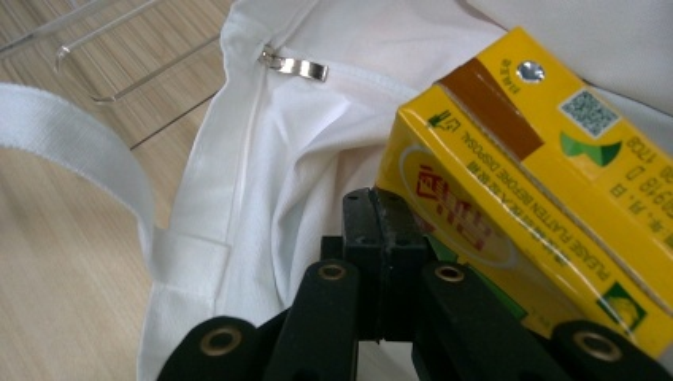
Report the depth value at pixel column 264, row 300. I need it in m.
~0.134 m
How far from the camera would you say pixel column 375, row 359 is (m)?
~0.144 m
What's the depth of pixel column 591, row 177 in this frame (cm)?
~8.3 cm
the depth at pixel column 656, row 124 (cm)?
~14.9 cm
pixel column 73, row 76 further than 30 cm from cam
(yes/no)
no
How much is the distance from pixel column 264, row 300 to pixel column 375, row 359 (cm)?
~5.3 cm
